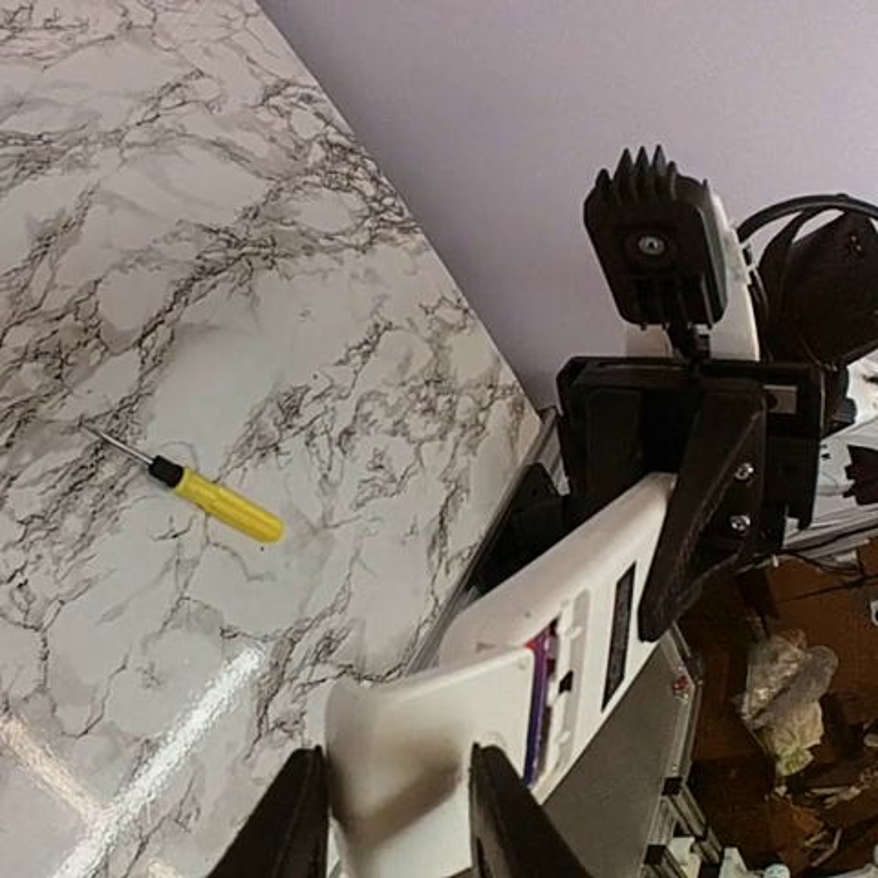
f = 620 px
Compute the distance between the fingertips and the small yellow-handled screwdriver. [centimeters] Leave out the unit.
30.4

